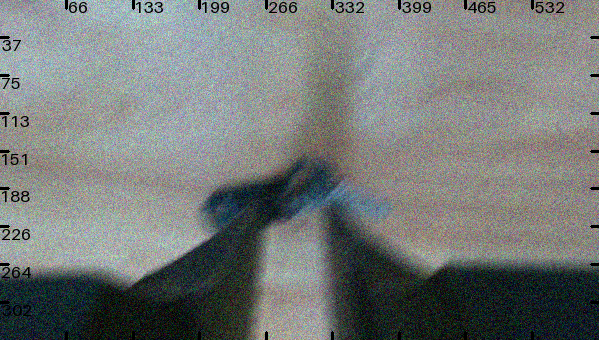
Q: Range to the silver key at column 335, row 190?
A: Approximately 0.166 metres.
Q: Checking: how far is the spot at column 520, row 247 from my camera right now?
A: About 0.179 metres.
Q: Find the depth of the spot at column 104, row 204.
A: Close to 0.174 metres.
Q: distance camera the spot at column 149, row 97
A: Approximately 0.152 metres.
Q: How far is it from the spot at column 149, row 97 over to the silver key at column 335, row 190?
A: My estimate is 0.093 metres.
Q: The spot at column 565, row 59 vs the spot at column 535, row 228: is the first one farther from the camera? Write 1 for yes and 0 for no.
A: 0
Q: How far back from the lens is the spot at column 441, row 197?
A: 0.168 metres.
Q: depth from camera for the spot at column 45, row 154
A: The spot at column 45, row 154 sits about 0.164 metres away.
